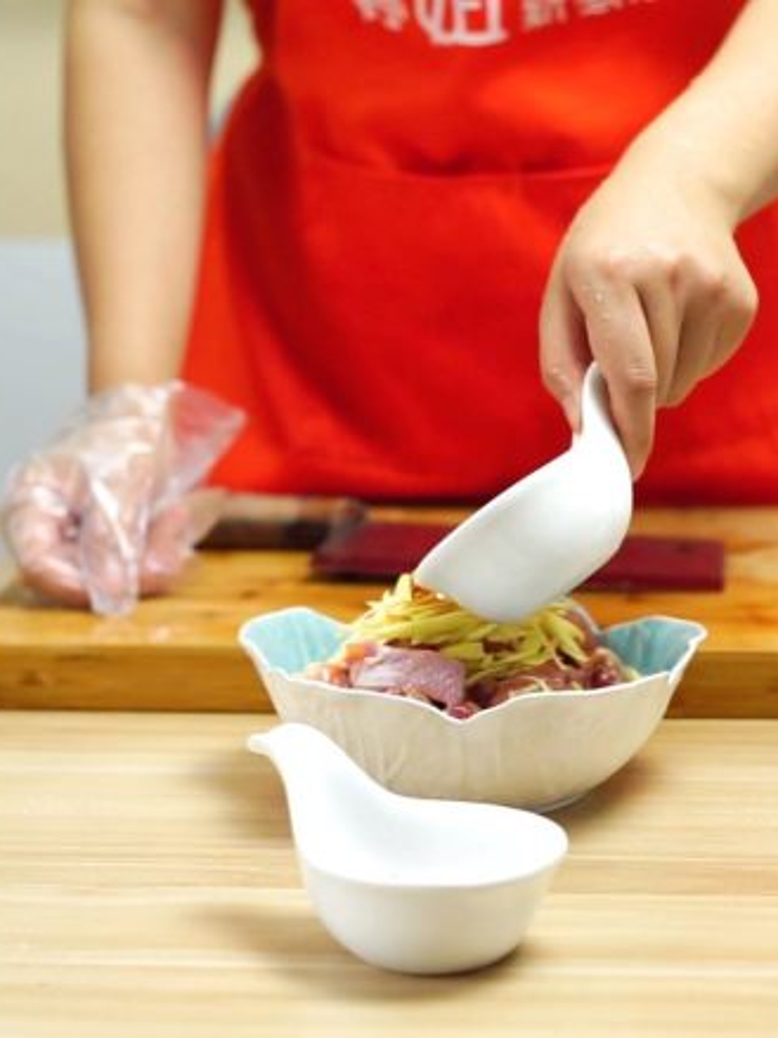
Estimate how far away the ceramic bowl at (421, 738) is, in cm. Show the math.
Edges: (237, 637), (698, 649)
Physical span across the view ~ 20.5 cm
Span in the image = sqrt((698 - 237)**2 + (649 - 637)**2) = 461 px
Focal length ~ 1940 px
Distance from the camera = focal length * physical span / span in the image = 1940 * 20.5 / 461 = 86.3 cm
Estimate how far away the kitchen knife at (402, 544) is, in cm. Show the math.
Edges: (210, 527), (725, 580)
Physical span across the view ~ 34.9 cm
Span in the image = sqrt((725 - 210)**2 + (580 - 527)**2) = 518 px
Distance from the camera = focal length * physical span / span in the image = 1940 * 34.9 / 518 = 130.7 cm
